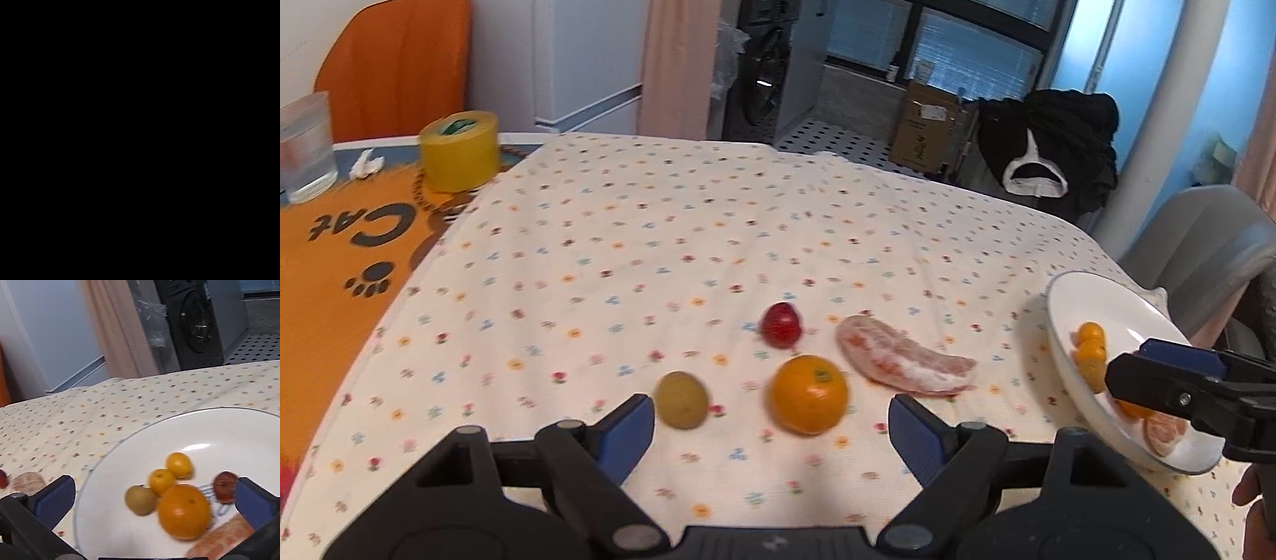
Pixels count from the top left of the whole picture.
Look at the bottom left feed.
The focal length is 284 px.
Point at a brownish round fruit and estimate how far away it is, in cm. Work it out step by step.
Location: (140, 498)
Edge pixels: (130, 487), (150, 513)
Size in pixels = √((150 - 130)² + (513 - 487)²) = 33 px
Real size ≈ 2.8 cm
Distance from the camera = focal length × real size / size in pixels = 284 × 2.8 / 33 = 24.1 cm
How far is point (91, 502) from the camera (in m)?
0.23
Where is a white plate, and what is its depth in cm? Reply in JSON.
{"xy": [277, 442], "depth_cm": 23.5}
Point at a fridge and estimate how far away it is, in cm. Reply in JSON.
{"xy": [20, 287], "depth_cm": 90.4}
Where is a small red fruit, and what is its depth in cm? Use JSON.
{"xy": [224, 486], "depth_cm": 21.4}
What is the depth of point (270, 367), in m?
0.41
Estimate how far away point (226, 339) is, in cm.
221.0
